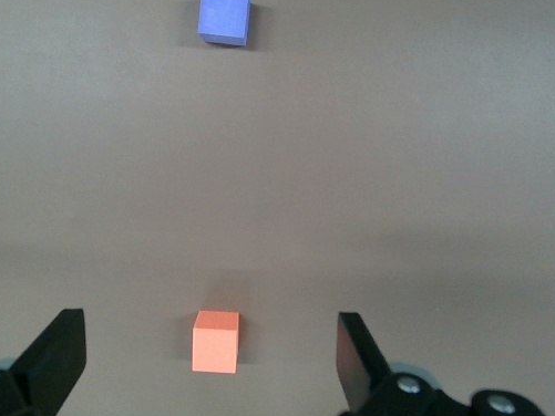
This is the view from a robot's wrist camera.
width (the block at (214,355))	63 millimetres
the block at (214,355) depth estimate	594 millimetres
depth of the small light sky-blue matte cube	541 millimetres
